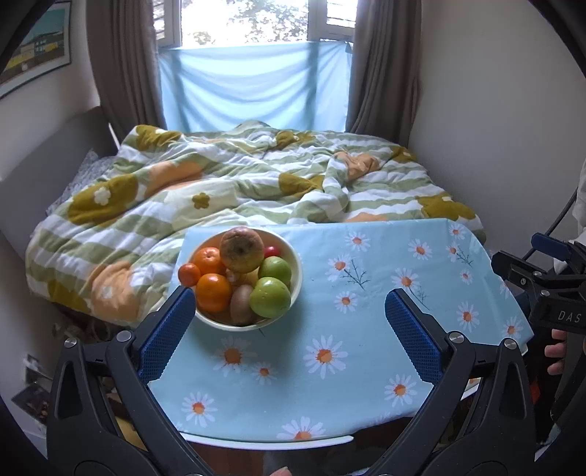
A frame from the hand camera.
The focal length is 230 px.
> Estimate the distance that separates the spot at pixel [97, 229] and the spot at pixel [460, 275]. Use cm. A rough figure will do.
It's about 114 cm.
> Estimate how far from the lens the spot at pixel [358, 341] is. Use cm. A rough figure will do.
Depth: 30 cm.
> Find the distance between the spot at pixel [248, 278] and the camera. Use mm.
I'd say 376 mm.
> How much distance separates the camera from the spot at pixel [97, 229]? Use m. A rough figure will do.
0.62 m, roughly.
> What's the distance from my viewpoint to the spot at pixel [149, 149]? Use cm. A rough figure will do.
The camera is 89 cm from the spot at pixel [149, 149].
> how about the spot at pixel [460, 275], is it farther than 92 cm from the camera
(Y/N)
N
